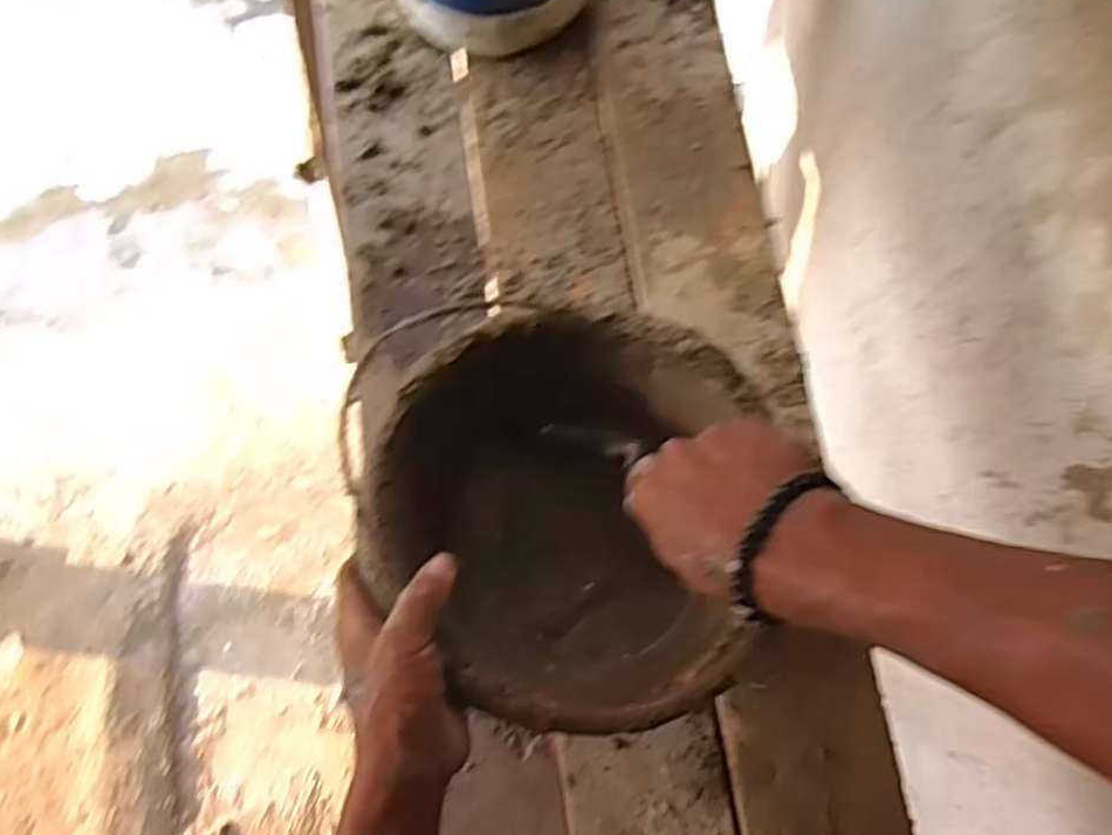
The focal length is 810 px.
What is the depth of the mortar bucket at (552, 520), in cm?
50.9
